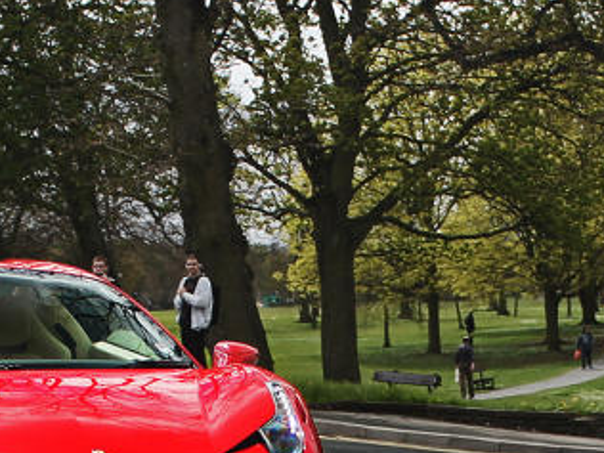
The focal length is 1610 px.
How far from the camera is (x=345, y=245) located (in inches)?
1340

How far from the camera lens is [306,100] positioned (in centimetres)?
2911

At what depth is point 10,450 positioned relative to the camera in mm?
5478

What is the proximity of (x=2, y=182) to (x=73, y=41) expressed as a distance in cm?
370

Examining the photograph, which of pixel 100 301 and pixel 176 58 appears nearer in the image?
pixel 100 301

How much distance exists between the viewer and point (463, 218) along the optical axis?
73235 mm

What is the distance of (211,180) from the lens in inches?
943

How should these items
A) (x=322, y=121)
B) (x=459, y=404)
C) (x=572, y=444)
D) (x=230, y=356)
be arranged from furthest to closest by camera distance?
(x=322, y=121) > (x=459, y=404) > (x=572, y=444) > (x=230, y=356)

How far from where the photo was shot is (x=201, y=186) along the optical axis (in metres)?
23.9

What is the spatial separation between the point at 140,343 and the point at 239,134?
21.6 metres

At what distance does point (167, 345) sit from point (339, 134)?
2314 centimetres

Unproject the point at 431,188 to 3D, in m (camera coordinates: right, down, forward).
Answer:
(2.53, -0.75, 31.93)

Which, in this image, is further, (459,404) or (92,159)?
(92,159)

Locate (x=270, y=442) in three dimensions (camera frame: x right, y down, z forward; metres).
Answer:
(-0.12, 0.80, 5.94)

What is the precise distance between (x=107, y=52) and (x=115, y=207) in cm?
1624

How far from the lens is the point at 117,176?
31037mm

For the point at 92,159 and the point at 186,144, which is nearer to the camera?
the point at 186,144

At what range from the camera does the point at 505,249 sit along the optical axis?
6858 centimetres

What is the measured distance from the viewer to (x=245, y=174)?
37327 mm

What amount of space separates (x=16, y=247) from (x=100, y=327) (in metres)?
46.4

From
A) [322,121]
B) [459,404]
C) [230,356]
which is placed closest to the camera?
[230,356]

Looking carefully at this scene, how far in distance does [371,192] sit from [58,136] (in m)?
23.0

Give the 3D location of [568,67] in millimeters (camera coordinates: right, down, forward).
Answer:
(4246, -2528, 26186)
